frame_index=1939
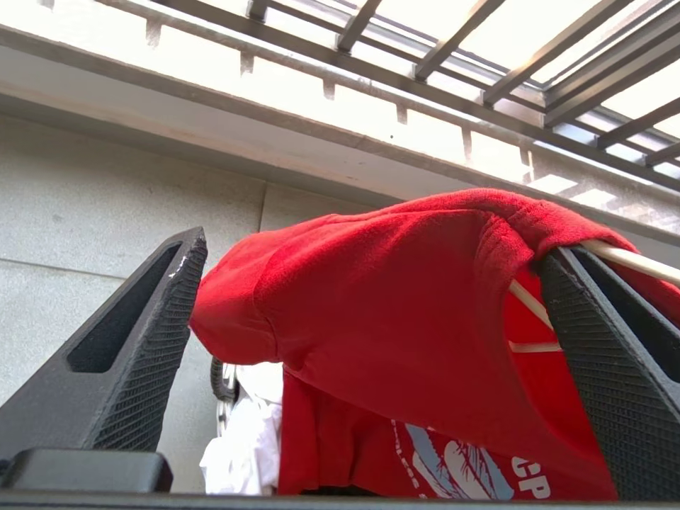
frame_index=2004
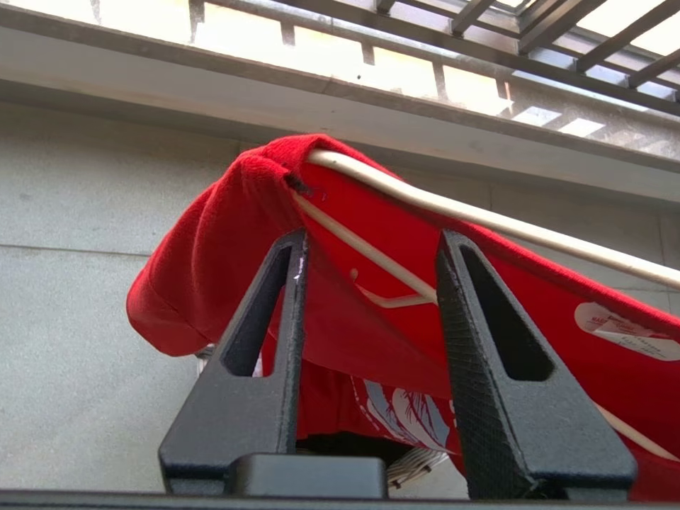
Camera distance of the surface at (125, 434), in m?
Approx. 0.742 m

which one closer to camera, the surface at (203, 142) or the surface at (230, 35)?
The surface at (230, 35)

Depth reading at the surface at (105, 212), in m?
Approx. 0.795 m

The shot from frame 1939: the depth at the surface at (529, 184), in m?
Approx. 0.860 m

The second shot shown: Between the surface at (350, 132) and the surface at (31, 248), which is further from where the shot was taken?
The surface at (350, 132)

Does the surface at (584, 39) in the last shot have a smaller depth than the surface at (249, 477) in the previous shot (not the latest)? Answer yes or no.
No

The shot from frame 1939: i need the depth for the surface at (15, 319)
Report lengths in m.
Approx. 0.721 m

